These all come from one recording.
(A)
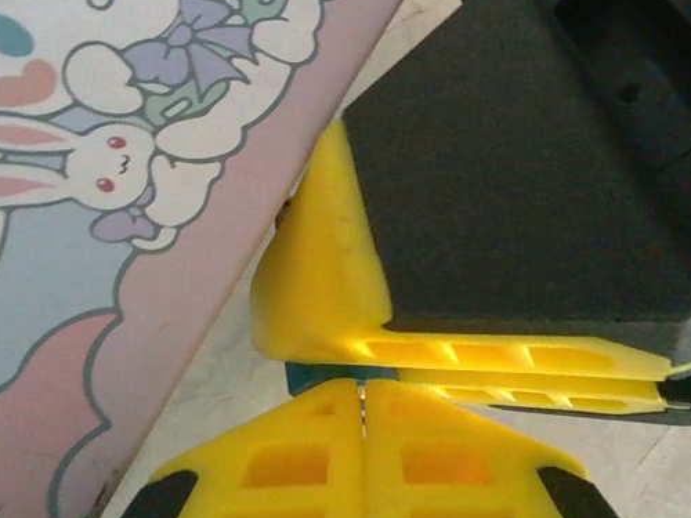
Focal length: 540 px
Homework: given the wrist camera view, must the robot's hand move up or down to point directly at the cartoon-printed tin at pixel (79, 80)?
up
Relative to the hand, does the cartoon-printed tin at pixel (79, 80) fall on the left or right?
left
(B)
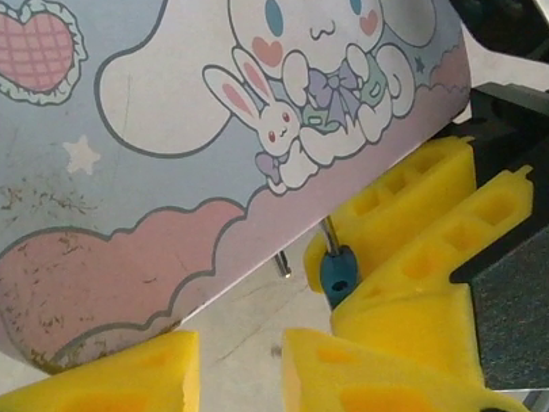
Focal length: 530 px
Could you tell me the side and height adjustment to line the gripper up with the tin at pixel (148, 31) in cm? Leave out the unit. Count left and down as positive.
(+1.6, -5.1)
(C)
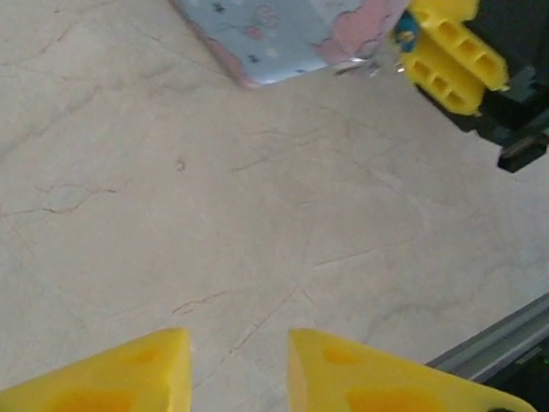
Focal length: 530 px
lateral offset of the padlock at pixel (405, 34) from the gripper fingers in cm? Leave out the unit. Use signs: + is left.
-8.6
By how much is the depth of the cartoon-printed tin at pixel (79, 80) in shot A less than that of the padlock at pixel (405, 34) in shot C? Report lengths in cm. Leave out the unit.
19.9
